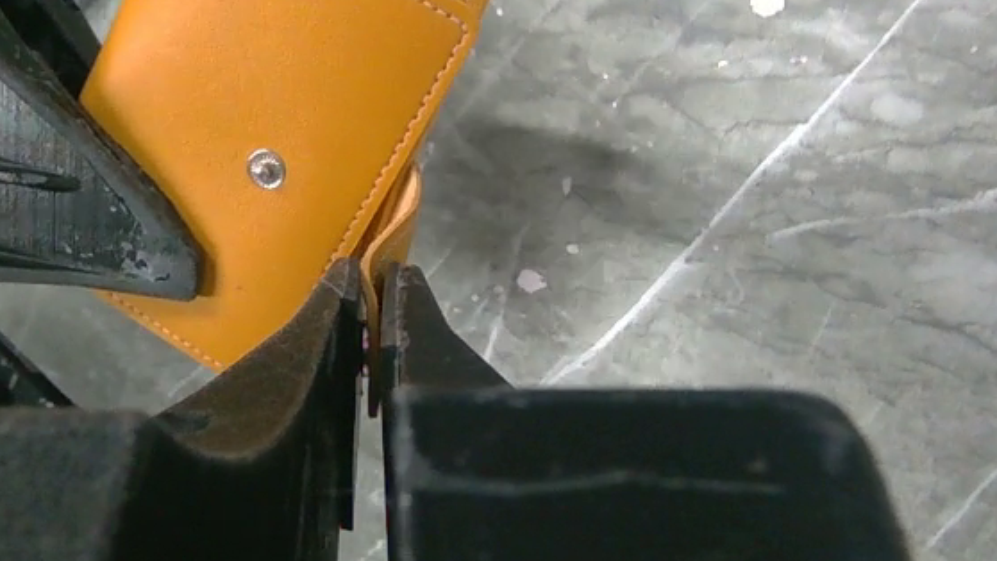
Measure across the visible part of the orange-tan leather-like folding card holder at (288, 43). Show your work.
Actual size ≈ 7.8 cm
Edges: (98, 58), (420, 191)
Apparent size = √((420 − 98)² + (191 − 58)²) = 348 px
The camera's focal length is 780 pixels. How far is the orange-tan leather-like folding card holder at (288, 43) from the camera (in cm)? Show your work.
Depth = focal length × actual size ÷ apparent size = 780 × 7.8 ÷ 348 = 17.5 cm
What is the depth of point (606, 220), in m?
0.209
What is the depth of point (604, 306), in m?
0.207
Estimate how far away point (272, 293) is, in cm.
17.7
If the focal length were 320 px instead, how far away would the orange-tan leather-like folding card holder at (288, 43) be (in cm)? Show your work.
Depth = focal length × actual size ÷ apparent size = 320 × 7.8 ÷ 348 = 7.2 cm
